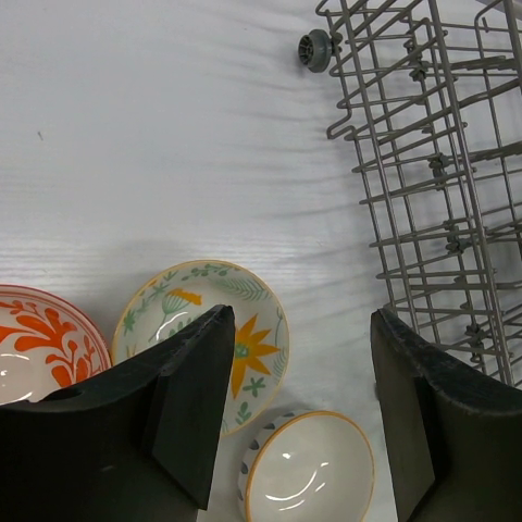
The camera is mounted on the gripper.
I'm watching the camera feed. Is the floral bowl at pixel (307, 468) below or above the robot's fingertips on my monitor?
below
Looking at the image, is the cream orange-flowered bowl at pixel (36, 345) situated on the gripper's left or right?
left
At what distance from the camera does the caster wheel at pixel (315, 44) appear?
37.1 centimetres
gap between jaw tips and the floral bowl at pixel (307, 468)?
26.1 centimetres
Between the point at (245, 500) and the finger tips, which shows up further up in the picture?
the finger tips
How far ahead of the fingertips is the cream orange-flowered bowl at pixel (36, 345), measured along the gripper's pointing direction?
4.9 centimetres
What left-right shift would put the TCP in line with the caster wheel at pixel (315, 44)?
right by 0.3 centimetres
